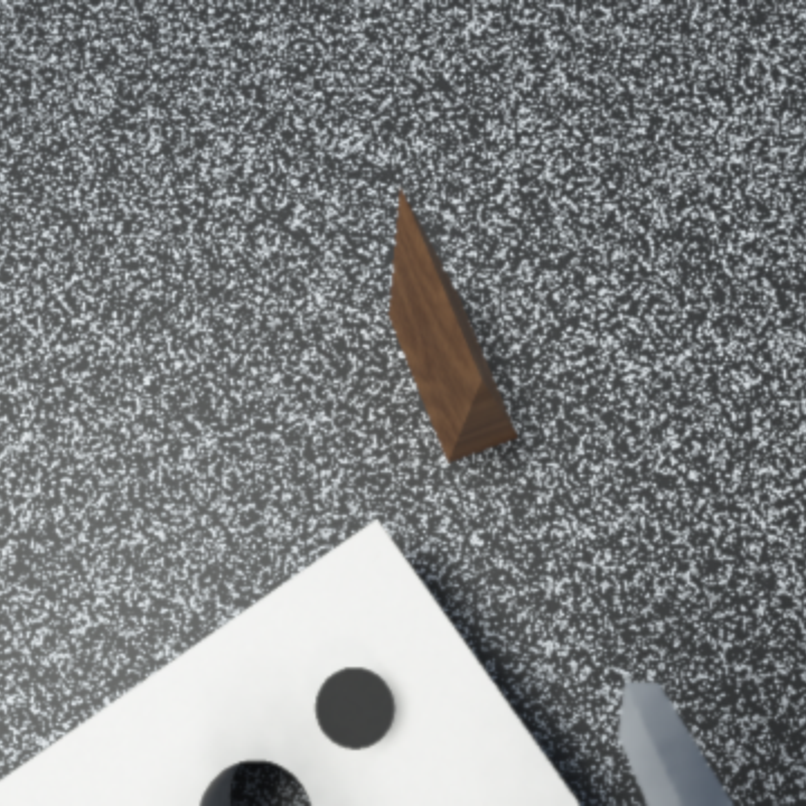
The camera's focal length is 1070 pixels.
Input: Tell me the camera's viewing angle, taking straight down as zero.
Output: 15 degrees.
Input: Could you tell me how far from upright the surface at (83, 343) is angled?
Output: 90 degrees.
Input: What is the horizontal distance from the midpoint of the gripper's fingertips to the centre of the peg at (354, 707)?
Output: 0.7 cm.
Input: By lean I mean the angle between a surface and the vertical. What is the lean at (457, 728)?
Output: 90 degrees.
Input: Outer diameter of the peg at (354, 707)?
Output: 1.9 cm.
